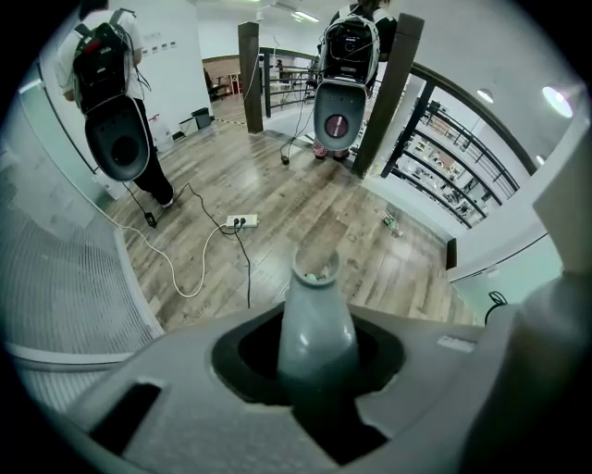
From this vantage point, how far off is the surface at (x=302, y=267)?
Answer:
approximately 76.2 cm
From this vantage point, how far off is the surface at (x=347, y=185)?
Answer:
approximately 111.9 cm
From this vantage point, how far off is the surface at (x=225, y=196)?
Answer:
approximately 97.7 cm
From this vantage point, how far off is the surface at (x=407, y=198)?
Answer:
approximately 98.5 cm
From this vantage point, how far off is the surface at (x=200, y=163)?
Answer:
approximately 119.2 cm
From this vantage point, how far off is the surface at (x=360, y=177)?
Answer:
approximately 117.7 cm
